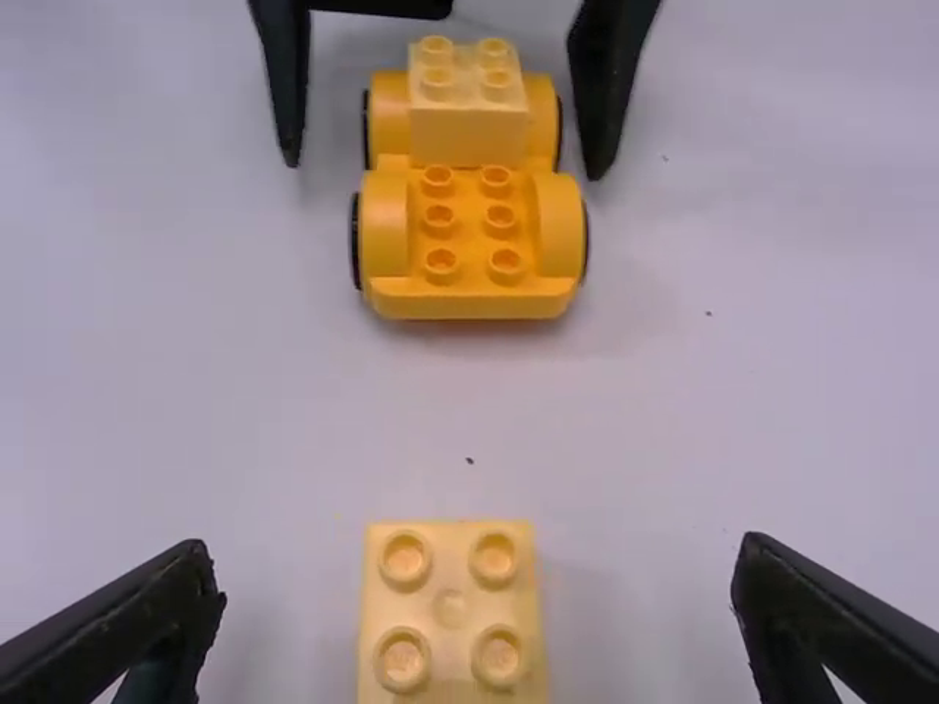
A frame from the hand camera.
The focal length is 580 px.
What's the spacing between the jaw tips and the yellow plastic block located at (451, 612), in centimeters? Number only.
1.1
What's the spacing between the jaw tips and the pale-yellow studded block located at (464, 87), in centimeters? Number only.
12.6
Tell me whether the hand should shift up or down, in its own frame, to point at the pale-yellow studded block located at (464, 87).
up
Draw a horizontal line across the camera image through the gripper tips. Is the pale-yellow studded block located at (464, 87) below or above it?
above
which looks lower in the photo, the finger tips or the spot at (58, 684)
the spot at (58, 684)
